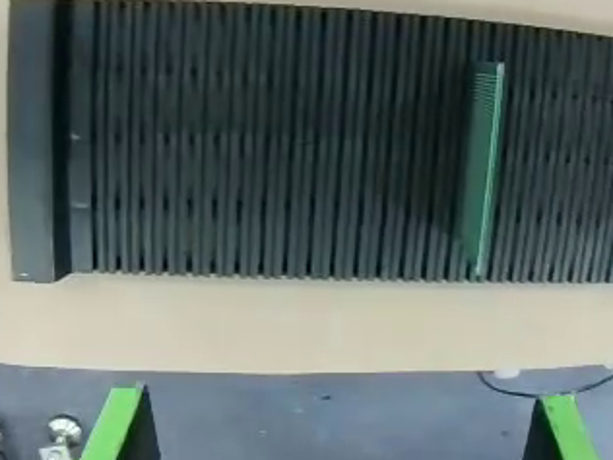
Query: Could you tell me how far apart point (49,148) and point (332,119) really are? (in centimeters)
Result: 17.8 cm
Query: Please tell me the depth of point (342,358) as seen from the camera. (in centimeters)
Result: 50.0 cm
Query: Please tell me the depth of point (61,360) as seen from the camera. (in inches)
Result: 19.1 in
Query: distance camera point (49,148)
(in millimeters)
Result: 404 mm
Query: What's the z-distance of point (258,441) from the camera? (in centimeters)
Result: 152.1 cm
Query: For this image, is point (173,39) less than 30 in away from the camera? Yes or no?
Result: Yes
